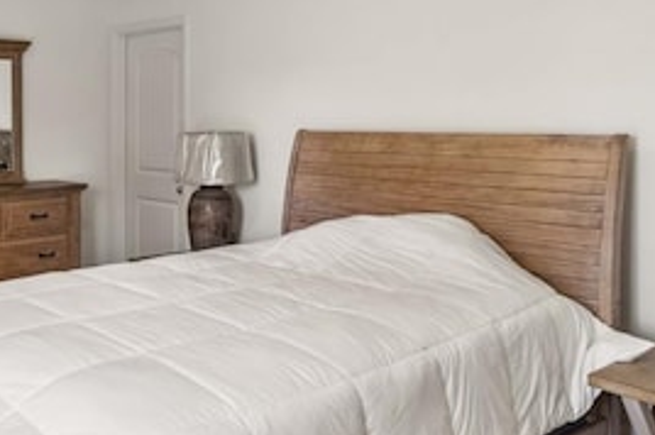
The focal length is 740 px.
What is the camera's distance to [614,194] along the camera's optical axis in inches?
116

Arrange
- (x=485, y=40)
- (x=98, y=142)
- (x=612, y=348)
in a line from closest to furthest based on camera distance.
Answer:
1. (x=612, y=348)
2. (x=485, y=40)
3. (x=98, y=142)

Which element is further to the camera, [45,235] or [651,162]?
[45,235]

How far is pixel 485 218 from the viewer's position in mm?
3266

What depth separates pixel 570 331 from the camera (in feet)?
9.25

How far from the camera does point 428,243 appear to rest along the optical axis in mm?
3048

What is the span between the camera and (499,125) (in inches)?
132

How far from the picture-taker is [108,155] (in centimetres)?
520

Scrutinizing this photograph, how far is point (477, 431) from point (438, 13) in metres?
1.92

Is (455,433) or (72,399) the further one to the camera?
(455,433)

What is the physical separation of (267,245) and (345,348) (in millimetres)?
1269

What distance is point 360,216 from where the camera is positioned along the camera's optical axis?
3485 mm

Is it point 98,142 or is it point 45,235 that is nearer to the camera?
point 45,235

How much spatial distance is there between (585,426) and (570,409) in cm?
22

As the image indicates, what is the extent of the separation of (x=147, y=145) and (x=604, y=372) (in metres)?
3.33

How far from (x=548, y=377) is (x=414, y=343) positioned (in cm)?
64

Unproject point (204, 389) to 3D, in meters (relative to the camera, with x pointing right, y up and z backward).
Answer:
(-0.30, -0.40, -1.77)

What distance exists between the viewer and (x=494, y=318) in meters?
2.57

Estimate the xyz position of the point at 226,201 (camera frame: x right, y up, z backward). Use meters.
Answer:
(-0.58, 0.09, -4.19)

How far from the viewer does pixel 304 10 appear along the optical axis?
3.97 metres

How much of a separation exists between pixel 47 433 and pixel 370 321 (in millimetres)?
1064

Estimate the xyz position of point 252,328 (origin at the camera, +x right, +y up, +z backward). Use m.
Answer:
(-0.23, -0.32, -2.23)

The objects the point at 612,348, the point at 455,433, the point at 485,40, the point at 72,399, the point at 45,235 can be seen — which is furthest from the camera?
the point at 45,235
